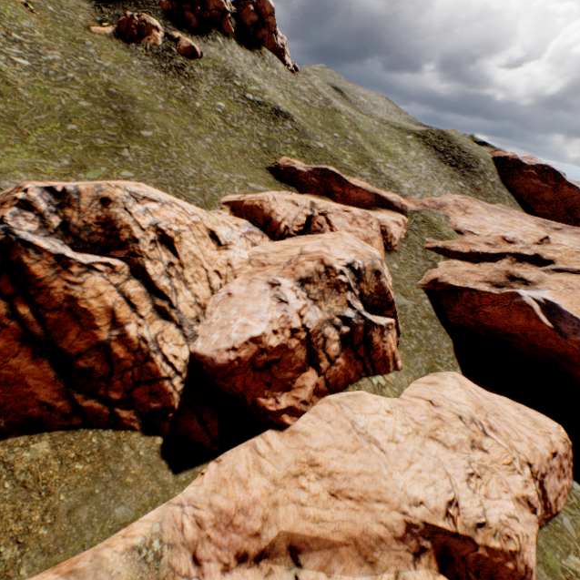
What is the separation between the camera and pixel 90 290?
1350cm

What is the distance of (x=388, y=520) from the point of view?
13.1m

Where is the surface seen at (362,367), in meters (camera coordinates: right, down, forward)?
(4.67, 4.96, 18.65)

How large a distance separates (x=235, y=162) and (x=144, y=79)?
57.5ft

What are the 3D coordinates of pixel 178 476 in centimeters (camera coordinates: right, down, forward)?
(-519, 867, 1356)

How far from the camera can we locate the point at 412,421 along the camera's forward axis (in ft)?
56.3

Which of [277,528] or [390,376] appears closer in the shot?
[277,528]

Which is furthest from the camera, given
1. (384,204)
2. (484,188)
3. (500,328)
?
(484,188)

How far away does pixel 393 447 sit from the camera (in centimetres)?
1543

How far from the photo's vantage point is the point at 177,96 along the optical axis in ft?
122

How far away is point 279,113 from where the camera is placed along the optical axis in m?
42.8

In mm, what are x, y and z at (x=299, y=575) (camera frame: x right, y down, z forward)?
(373, 11553, 11790)

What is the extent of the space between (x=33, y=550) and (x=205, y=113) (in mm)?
41581

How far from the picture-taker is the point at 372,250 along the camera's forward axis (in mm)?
22326

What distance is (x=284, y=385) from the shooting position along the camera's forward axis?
16.0 m

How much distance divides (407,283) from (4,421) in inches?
1178

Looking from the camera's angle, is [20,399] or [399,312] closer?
[20,399]

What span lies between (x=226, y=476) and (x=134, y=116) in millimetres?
35012

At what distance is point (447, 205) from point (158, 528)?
1833 inches

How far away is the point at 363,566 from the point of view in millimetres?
12426

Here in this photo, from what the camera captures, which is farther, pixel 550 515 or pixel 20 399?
pixel 550 515

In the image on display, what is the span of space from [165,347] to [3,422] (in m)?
6.87

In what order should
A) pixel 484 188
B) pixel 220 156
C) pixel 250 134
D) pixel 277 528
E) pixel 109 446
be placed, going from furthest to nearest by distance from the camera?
pixel 484 188 → pixel 250 134 → pixel 220 156 → pixel 109 446 → pixel 277 528
